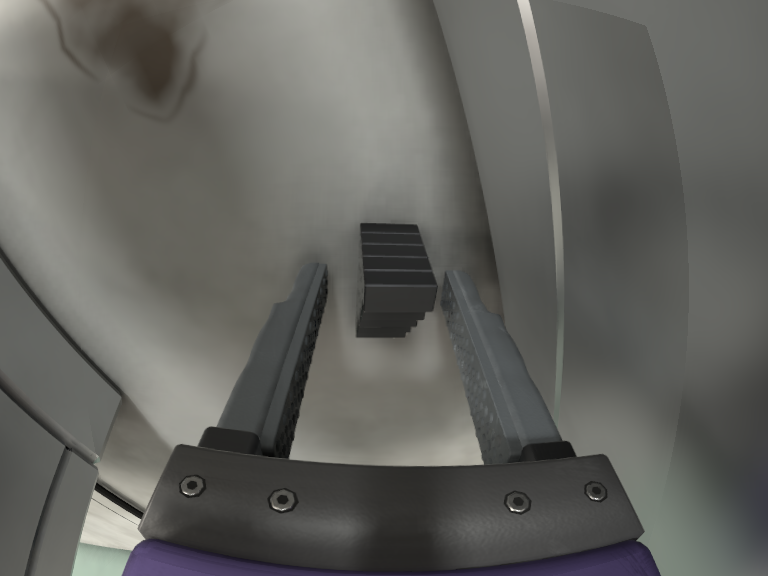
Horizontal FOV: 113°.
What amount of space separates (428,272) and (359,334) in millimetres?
67

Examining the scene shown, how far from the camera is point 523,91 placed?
7.2 centimetres

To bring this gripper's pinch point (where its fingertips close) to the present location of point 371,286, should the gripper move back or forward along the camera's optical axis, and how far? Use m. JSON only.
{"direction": "back", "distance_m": 0.040}

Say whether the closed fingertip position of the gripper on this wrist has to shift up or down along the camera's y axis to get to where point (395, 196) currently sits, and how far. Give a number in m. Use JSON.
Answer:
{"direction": "up", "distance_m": 0.036}

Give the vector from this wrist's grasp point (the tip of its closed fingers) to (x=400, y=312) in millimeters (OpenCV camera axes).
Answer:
(6, 11, -20)

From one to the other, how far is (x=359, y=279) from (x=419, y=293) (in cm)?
3.7

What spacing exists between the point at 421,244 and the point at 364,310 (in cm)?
3.8

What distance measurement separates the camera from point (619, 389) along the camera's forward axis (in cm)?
6.9

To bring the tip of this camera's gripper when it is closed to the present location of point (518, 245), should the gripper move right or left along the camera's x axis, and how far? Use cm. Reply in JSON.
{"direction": "right", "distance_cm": 4.5}

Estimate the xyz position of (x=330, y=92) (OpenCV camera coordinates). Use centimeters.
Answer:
(-2.0, -7.2, 12.9)

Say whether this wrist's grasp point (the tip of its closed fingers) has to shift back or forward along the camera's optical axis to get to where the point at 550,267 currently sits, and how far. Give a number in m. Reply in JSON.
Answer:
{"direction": "back", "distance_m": 0.071}

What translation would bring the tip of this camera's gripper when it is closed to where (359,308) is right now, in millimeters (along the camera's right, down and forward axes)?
(-11, 10, -9)

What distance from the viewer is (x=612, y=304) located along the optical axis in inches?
2.52

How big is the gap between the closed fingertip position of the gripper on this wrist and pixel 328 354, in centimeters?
6.5

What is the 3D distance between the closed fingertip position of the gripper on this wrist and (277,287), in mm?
53

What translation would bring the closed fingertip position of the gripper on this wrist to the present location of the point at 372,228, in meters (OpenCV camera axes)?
(-0.005, -0.023, -0.008)

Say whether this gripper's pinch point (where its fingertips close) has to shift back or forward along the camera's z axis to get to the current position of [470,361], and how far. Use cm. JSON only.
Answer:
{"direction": "back", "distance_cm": 5.5}

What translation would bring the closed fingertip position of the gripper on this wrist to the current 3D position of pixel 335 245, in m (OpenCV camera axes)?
(-0.022, -0.017, 0.001)

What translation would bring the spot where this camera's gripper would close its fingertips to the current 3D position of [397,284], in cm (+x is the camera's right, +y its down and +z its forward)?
(0.4, 0.1, -3.8)

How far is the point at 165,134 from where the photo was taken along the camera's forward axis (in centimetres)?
13.0
